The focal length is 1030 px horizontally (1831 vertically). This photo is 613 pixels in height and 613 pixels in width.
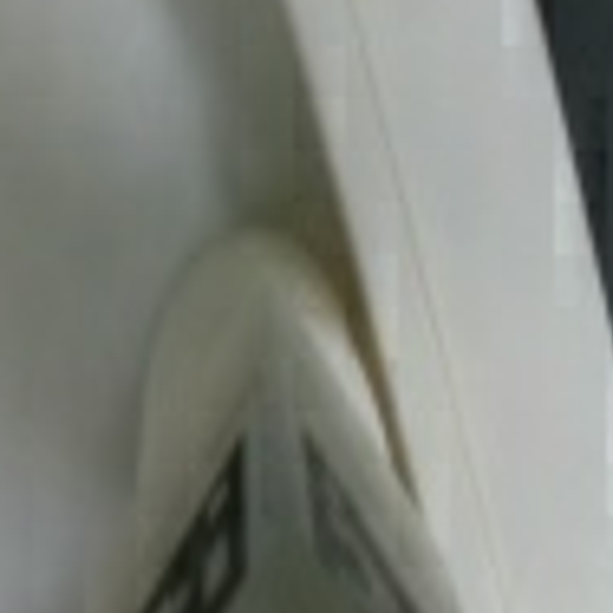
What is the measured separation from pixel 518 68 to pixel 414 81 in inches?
0.50

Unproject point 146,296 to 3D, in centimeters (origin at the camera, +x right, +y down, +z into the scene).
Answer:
(-2.4, -0.1, 15.2)

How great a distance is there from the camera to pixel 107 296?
151 mm

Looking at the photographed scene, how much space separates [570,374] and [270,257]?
4.2 centimetres

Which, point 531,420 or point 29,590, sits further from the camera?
point 29,590

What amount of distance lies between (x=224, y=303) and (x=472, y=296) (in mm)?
35

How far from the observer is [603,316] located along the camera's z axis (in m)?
0.13

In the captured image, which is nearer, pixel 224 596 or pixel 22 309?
pixel 224 596

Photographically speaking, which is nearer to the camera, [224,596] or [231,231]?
[224,596]

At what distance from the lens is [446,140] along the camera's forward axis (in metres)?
0.13

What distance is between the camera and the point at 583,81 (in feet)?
0.52

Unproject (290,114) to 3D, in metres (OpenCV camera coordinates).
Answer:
(-0.002, -0.016, 0.150)

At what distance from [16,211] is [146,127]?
0.066 feet

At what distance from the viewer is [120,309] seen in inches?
5.97

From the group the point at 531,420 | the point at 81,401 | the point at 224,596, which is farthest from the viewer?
the point at 81,401

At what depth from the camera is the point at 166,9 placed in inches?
5.74

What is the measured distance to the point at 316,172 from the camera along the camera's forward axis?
152mm

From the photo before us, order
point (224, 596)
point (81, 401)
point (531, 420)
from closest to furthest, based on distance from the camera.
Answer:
1. point (224, 596)
2. point (531, 420)
3. point (81, 401)

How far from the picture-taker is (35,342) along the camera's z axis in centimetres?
15.1

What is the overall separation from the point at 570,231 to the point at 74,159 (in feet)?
0.23

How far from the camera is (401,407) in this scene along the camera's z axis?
5.16 inches

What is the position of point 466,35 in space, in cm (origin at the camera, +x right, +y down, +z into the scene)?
(1.9, -1.8, 12.4)
